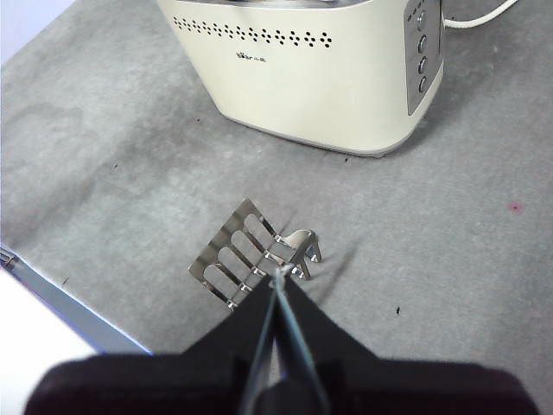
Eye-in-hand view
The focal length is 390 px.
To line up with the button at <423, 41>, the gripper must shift right.
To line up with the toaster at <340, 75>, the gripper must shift right.
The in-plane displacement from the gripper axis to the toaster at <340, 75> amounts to 0.046 meters right and 0.057 meters up.
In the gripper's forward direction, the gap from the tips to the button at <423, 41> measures 0.222 meters.
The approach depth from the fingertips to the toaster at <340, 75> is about 0.207 meters.
